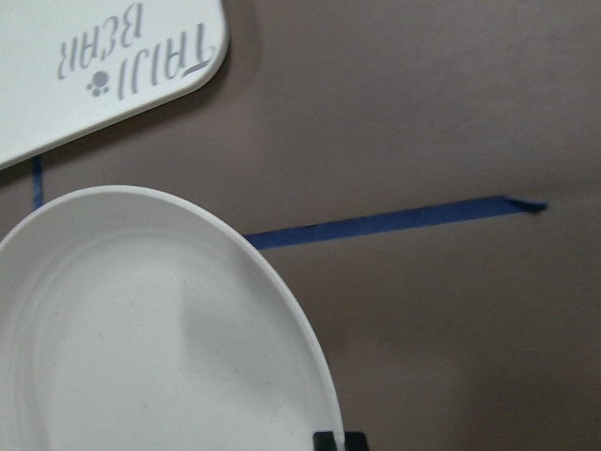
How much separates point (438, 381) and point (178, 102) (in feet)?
0.735

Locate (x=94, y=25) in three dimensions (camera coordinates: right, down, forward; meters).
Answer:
(-0.148, -0.141, 0.308)

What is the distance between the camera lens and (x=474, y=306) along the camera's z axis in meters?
0.210

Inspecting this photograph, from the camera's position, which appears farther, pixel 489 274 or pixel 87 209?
pixel 489 274

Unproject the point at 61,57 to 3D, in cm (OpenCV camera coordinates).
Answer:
(-17.6, -12.2, 31.8)

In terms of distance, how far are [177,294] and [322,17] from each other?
0.575 ft

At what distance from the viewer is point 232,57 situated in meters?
0.270

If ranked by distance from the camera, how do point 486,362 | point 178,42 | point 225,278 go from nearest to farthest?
point 225,278 < point 486,362 < point 178,42

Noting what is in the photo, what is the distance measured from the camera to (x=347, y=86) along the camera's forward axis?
242mm

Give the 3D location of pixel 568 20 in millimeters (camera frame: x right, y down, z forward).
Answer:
(127, -97, 205)

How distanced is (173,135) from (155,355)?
14.5 cm

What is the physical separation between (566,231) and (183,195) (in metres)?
0.211

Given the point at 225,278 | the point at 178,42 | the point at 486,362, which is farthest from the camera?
the point at 178,42

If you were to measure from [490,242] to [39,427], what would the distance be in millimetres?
239

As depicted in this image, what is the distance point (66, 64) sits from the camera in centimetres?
31.5

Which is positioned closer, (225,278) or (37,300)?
(225,278)

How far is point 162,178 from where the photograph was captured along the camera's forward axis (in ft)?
0.919

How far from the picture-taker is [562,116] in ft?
0.665

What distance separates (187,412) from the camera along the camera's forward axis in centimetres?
18.6

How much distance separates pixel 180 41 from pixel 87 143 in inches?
3.87

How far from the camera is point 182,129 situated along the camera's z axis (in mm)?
278

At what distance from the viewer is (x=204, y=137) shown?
272 mm
